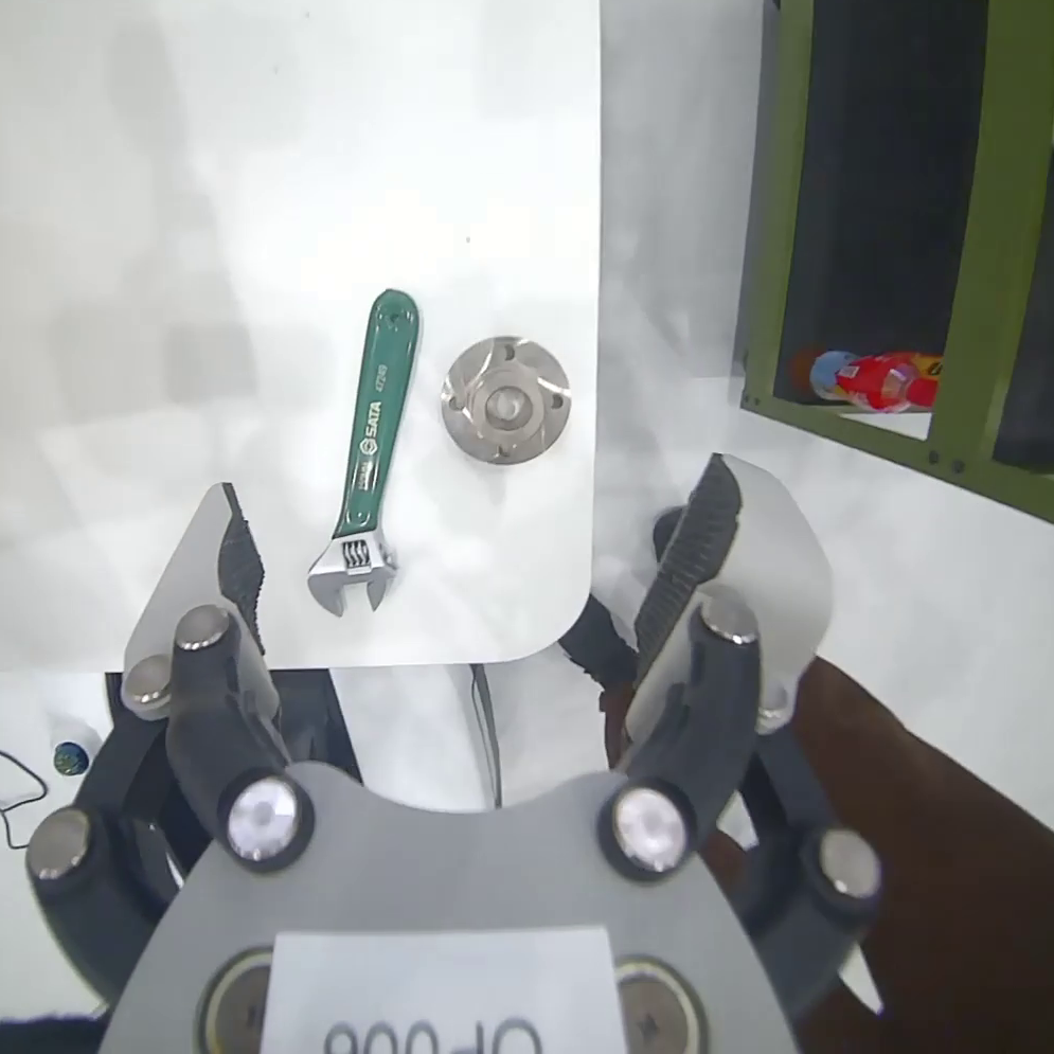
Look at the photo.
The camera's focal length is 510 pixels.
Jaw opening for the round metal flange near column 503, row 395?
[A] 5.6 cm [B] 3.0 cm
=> [A]
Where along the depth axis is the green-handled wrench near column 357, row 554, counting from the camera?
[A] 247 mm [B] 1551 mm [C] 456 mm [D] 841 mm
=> [A]
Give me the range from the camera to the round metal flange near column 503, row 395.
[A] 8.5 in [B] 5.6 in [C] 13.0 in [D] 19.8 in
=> [A]
